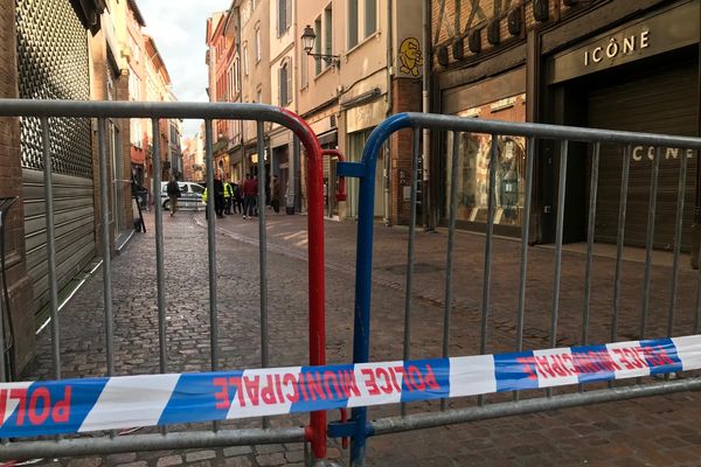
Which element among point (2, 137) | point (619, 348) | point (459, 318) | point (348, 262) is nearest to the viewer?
point (619, 348)

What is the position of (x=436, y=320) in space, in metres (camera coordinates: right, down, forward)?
(0.80, 0.81, 5.36)

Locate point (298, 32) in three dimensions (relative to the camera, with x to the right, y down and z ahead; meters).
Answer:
(-2.23, -8.63, 24.62)

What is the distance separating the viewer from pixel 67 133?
25.9 feet

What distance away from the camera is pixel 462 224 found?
734 centimetres

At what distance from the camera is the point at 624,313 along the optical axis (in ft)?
17.5

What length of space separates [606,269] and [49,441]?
6.64 metres

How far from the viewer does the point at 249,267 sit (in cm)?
875

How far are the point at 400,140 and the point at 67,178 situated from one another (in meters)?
8.11

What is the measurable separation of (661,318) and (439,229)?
916cm

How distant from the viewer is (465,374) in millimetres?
2586

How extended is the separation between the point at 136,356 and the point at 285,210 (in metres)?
21.8

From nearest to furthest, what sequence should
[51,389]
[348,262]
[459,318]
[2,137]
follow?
[51,389]
[2,137]
[459,318]
[348,262]

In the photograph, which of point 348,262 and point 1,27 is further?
point 348,262

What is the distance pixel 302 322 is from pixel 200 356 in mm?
1240

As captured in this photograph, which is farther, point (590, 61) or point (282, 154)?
point (282, 154)

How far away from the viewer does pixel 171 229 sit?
15.2 metres

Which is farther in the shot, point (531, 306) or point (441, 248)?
point (441, 248)

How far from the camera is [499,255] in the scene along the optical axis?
877 centimetres

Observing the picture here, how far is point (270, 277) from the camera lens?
790 centimetres

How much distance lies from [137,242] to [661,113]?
10.4 m

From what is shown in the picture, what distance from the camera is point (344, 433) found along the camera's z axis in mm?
2438

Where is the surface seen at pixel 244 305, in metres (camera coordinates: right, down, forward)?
(-1.11, 0.75, 6.02)
